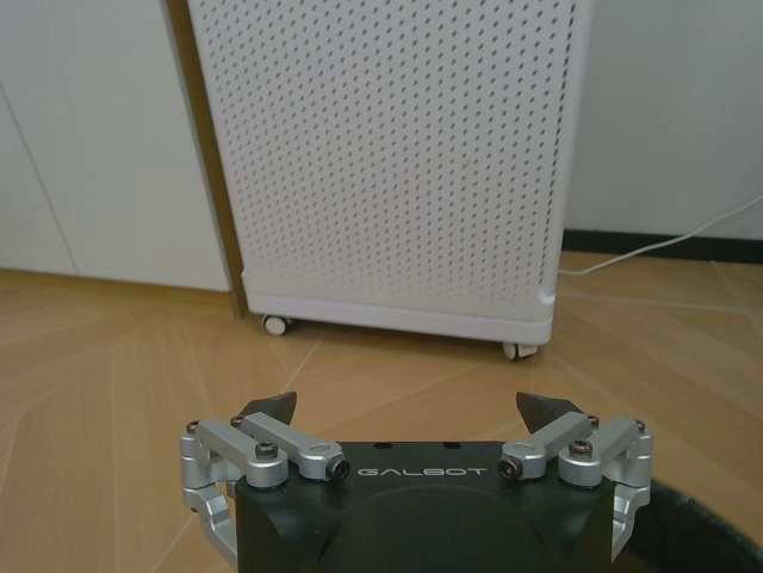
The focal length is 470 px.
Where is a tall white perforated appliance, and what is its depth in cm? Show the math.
Position in the image: (394, 155)
Edge pixels: (225, 177), (568, 177)
Size in pixels = 568 - 225 = 343 px
Real size ≈ 53.7 cm
Depth = focal length × real size / size in pixels = 470 × 53.7 / 343 = 73.6 cm
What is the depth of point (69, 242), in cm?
101.4
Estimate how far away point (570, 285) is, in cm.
105.4
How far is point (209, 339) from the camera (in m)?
0.93
